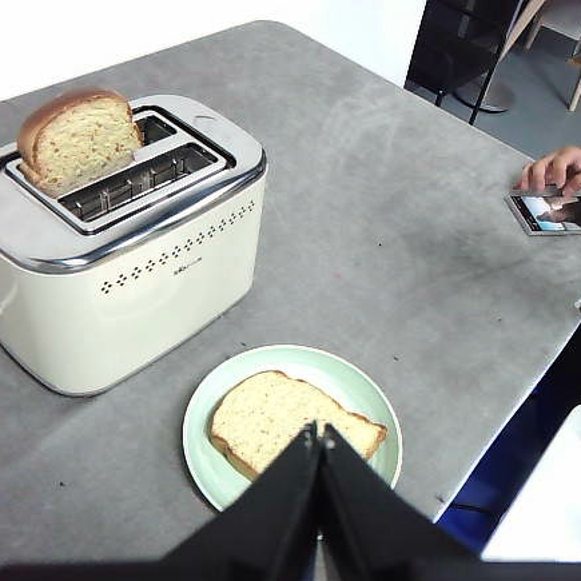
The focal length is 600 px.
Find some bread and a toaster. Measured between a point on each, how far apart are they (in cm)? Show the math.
Bread: pixel (82, 136), depth ≈ 49.1 cm
Toaster: pixel (102, 274), depth ≈ 44.8 cm
Offset across the image ≈ 11.8 cm
Depth offset = 49.1 - 44.8 = 4.3 cm
Straight-line distance = √(offset across the image² + depth offset²) = √(11.8² + 4.3²) = 12.6 cm
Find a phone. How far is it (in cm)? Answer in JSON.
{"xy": [550, 214], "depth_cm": 87.8}
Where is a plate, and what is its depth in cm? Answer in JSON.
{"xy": [325, 370], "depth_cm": 61.9}
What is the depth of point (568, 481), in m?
0.589
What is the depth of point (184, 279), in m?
0.534
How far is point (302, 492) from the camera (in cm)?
9.8
